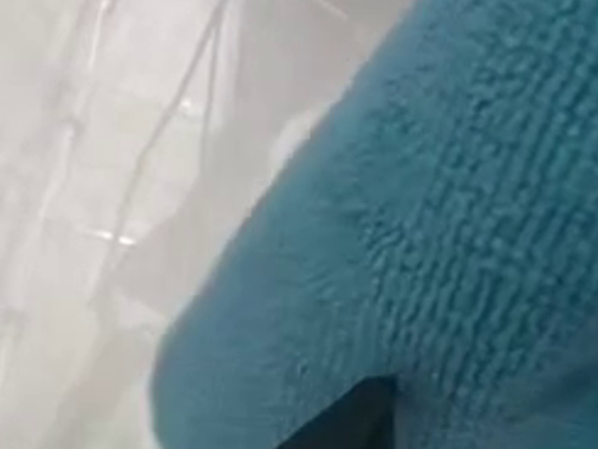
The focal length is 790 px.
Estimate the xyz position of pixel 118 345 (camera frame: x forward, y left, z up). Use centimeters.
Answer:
(26.2, 5.6, -3.9)

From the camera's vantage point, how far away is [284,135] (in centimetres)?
35.9

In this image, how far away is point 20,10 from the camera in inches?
13.52

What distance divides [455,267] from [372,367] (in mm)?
20

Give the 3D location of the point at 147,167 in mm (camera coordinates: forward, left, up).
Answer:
(316, 56, 21)

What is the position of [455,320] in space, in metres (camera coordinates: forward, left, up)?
(0.103, -0.021, -0.013)

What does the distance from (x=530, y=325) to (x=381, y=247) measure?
22 millimetres

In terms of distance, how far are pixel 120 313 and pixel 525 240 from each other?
0.642ft

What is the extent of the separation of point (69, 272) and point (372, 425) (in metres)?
0.204

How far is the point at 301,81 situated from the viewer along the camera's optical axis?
389 millimetres

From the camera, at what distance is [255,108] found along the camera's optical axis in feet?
1.190

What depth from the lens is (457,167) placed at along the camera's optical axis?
0.098 m

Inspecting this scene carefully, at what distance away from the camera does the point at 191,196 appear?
31.4 cm

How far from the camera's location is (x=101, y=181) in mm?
302

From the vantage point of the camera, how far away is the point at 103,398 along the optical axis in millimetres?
248

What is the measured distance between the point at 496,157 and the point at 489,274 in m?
0.015

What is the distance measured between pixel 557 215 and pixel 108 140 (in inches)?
9.76

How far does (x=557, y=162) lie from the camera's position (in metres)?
0.092
